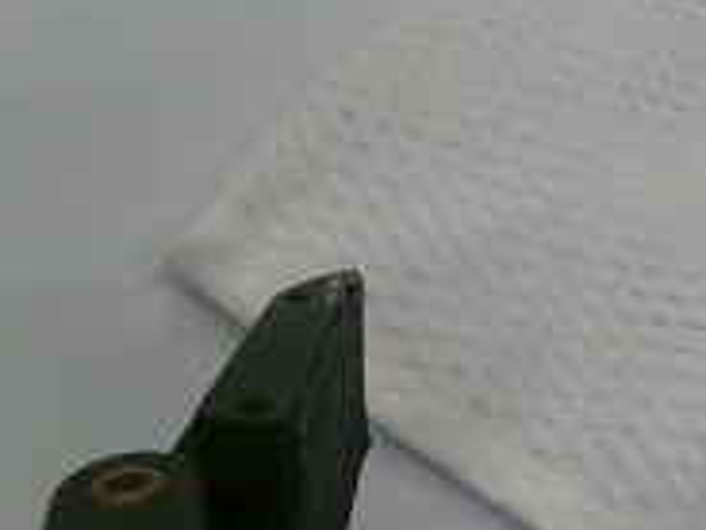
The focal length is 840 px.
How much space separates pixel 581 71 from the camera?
188 millimetres

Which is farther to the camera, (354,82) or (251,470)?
(354,82)

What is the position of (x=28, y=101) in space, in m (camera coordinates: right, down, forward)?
(-0.060, -0.030, 0.170)

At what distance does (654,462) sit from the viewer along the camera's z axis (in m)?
0.150

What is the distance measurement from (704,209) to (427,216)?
0.062 metres

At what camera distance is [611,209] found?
174 mm

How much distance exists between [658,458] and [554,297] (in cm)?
3.7

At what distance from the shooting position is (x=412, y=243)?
16.6 cm

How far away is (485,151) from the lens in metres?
0.176

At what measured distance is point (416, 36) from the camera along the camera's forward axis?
0.187 m

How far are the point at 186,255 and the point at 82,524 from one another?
9.4 centimetres

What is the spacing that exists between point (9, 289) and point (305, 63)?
2.87 inches

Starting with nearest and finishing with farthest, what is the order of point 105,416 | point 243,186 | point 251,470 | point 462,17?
point 251,470, point 105,416, point 243,186, point 462,17

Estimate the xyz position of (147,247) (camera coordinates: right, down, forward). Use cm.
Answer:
(-3.7, -0.3, 16.0)

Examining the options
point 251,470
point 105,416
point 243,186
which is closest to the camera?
point 251,470

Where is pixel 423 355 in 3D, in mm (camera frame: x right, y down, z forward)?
(14, 17, 156)

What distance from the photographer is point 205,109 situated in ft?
0.570

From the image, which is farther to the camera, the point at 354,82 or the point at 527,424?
the point at 354,82

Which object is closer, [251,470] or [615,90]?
[251,470]

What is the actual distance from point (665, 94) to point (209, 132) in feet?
0.335

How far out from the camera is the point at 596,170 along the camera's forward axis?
0.582ft

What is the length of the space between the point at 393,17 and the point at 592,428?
0.099 metres

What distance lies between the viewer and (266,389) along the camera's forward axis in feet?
0.259
